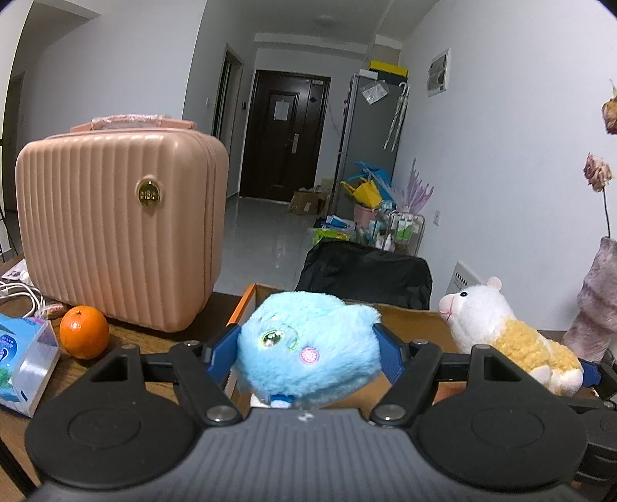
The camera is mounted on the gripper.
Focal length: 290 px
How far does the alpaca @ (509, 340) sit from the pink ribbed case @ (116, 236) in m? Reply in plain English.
In the real scene, the pink ribbed case @ (116, 236) and the alpaca @ (509, 340) are separated by 0.352 meters, point to point.
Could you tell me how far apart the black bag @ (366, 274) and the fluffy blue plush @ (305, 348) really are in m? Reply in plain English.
The Euclidean distance from the black bag @ (366, 274) to the fluffy blue plush @ (305, 348) measures 0.983 meters.
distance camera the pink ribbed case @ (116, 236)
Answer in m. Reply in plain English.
From the look of it, the pink ribbed case @ (116, 236) is 0.256 meters from the camera.
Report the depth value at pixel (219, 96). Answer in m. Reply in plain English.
The camera depth at pixel (219, 96) is 3.004 meters.
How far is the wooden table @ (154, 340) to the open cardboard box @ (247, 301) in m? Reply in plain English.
The segment joining the wooden table @ (154, 340) and the open cardboard box @ (247, 301) has a length of 0.130 meters.
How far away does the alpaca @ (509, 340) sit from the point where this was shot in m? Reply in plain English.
The estimated depth of the alpaca @ (509, 340) from the camera is 0.138 meters.
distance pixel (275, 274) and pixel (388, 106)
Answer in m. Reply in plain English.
From pixel (275, 274) to pixel (388, 106) it is 1.910 meters.
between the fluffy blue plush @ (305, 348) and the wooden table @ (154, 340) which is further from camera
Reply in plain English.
Between the fluffy blue plush @ (305, 348) and the wooden table @ (154, 340), the greater distance from the camera belongs to the wooden table.
